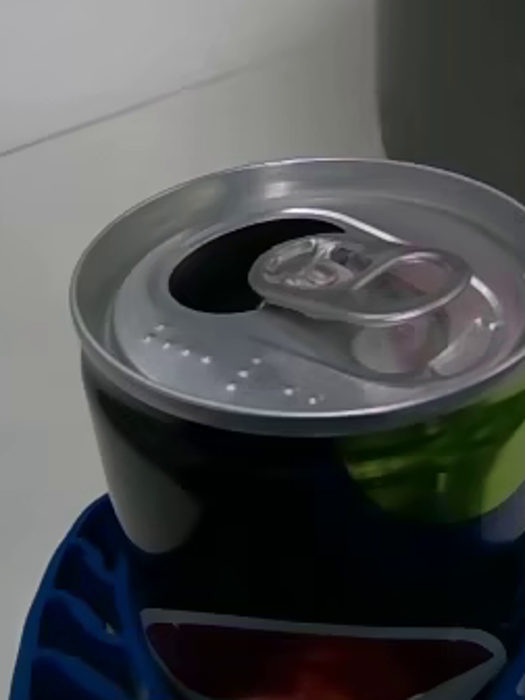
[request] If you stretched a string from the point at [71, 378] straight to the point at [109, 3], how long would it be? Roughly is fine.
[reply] 217 mm
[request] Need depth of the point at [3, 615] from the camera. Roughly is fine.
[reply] 309 mm
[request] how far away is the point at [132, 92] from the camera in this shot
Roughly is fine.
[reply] 405 mm
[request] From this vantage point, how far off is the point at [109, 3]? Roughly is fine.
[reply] 432 mm
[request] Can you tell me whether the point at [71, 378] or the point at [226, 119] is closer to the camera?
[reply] The point at [71, 378]
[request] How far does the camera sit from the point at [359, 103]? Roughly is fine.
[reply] 400 mm
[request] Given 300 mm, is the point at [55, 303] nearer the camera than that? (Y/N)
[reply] N
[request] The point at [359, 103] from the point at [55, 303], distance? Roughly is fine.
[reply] 176 mm
